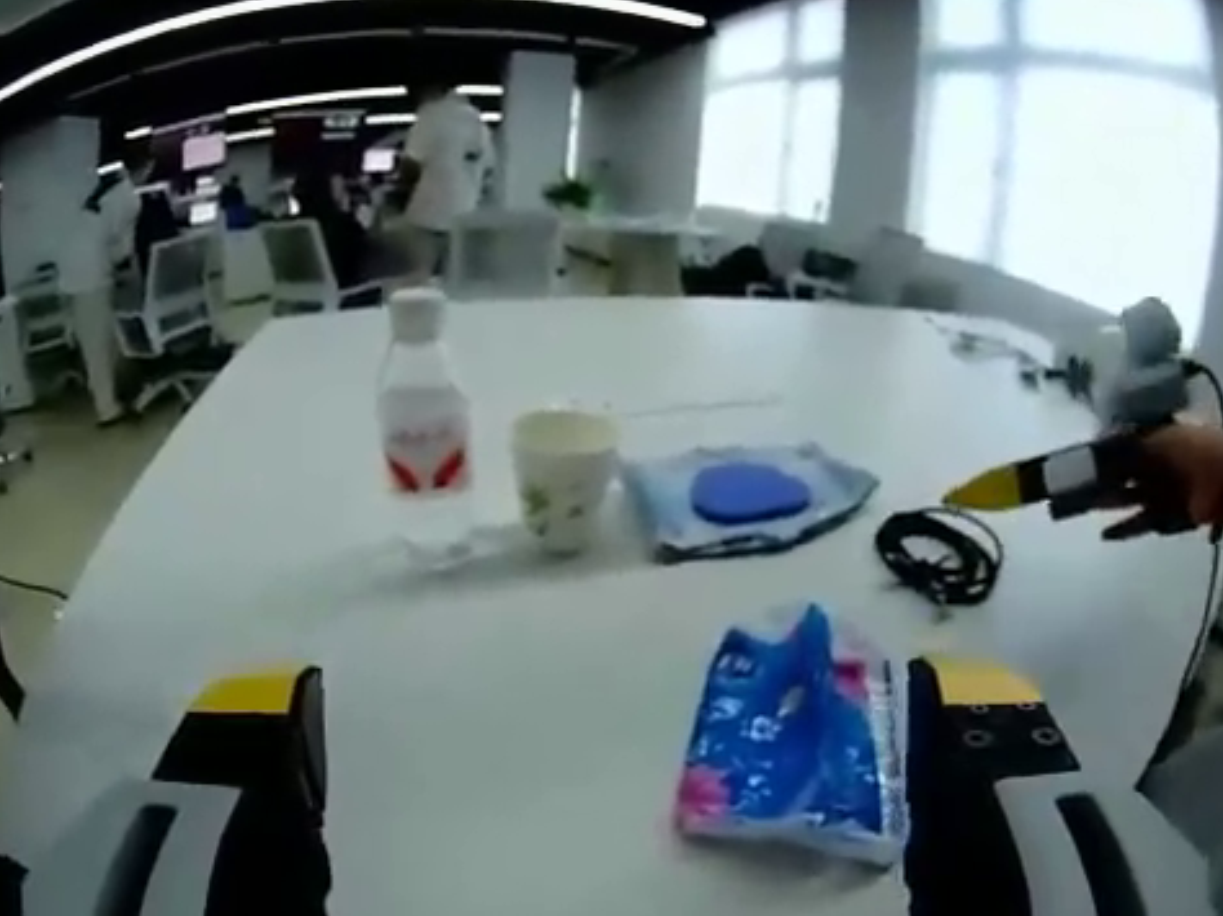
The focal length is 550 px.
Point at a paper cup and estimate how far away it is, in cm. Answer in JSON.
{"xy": [563, 447], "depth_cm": 36.0}
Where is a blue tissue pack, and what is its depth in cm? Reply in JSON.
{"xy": [793, 757], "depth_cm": 21.1}
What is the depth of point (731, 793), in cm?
19.7
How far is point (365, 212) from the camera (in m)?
2.33
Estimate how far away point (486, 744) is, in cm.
23.0
